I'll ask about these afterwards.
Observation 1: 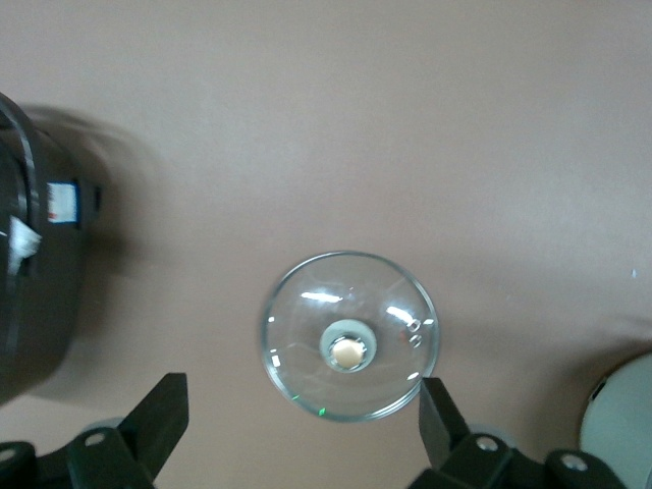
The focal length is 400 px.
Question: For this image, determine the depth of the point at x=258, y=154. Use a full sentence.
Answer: The camera sees the point at x=258, y=154 at a depth of 0.523 m.

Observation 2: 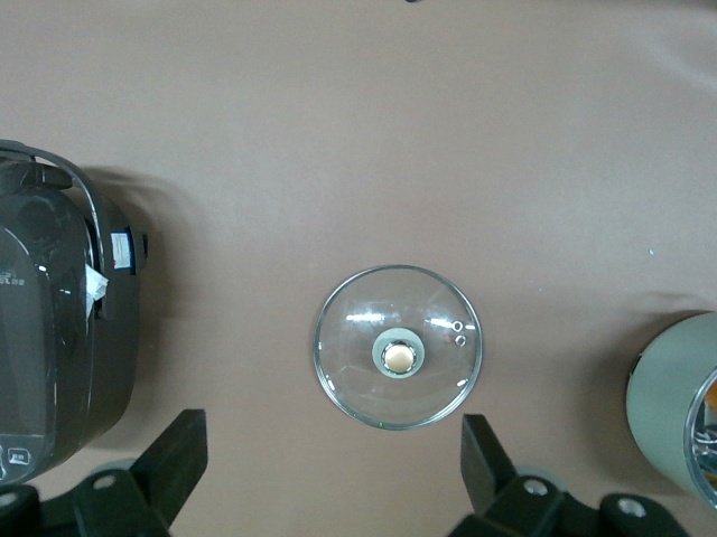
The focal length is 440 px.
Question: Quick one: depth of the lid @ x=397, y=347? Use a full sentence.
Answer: The picture puts the lid @ x=397, y=347 at a depth of 0.566 m.

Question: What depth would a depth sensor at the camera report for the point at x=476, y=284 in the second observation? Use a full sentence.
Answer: The z-distance from the camera to the point at x=476, y=284 in the second observation is 0.617 m.

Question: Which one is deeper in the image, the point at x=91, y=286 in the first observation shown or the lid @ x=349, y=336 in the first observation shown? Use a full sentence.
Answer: Of the two, the lid @ x=349, y=336 in the first observation shown and the point at x=91, y=286 in the first observation shown, the farther is the point at x=91, y=286 in the first observation shown.

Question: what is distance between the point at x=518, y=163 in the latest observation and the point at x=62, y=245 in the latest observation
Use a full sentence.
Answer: As the crow flies, the point at x=518, y=163 in the latest observation to the point at x=62, y=245 in the latest observation is 0.573 m.

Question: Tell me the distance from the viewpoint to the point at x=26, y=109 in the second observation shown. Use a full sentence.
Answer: The range from the camera to the point at x=26, y=109 in the second observation shown is 0.625 m.

